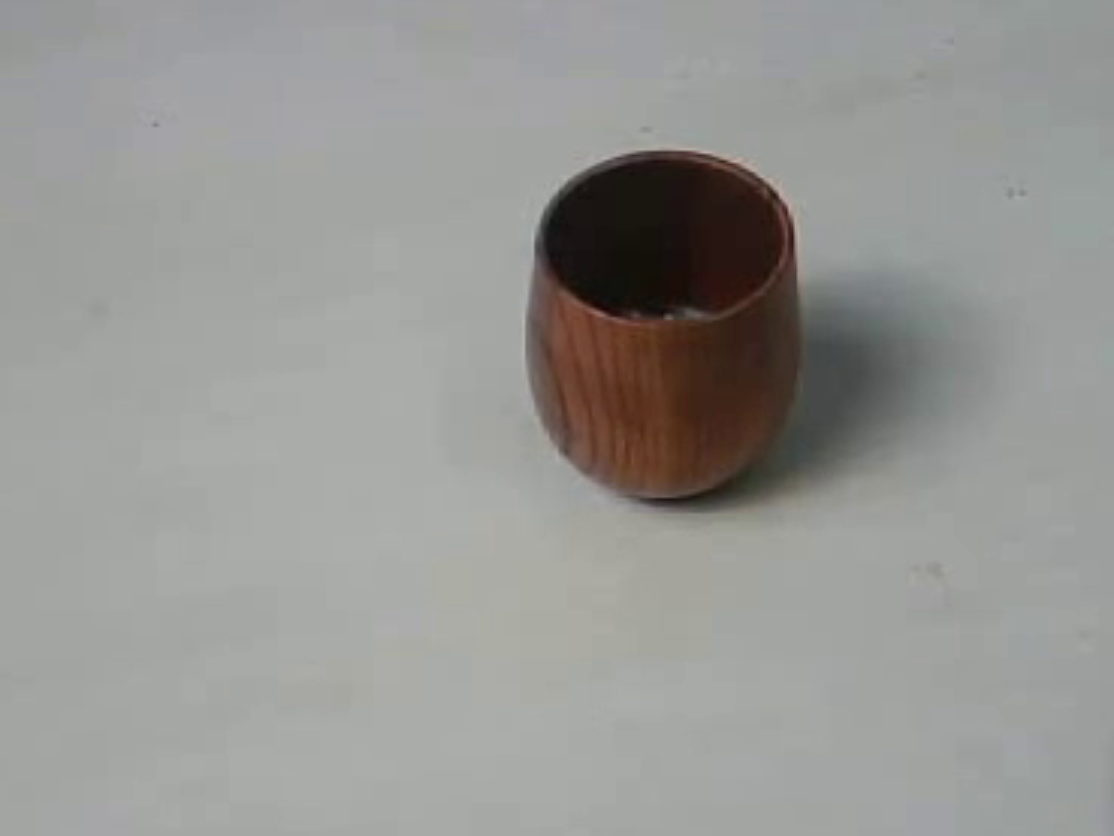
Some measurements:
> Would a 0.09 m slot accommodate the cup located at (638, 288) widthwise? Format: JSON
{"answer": true}
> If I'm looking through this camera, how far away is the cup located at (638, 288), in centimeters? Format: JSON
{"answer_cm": 42.6}
